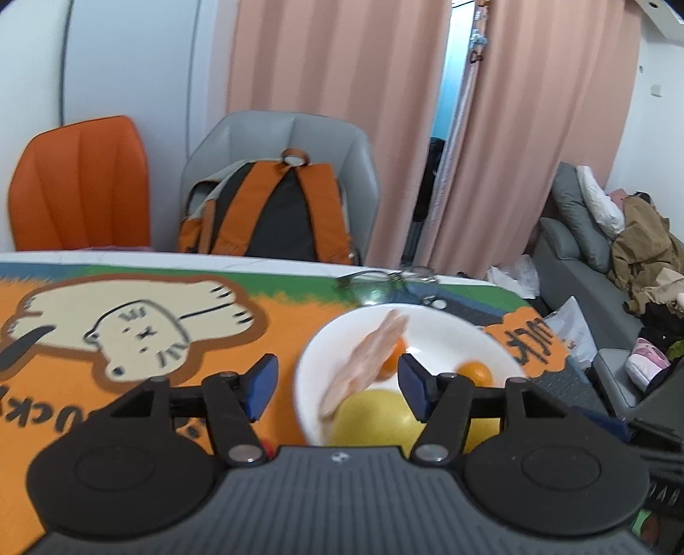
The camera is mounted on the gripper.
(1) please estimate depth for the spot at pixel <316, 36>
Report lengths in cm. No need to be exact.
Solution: 102
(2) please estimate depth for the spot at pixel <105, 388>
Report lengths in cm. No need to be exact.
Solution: 21
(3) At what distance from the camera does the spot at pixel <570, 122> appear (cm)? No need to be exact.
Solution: 132
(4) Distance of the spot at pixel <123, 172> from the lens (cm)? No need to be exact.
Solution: 70
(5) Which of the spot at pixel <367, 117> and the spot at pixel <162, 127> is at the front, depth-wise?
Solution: spot at pixel <162, 127>
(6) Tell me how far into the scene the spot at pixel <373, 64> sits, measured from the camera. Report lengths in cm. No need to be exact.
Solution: 111
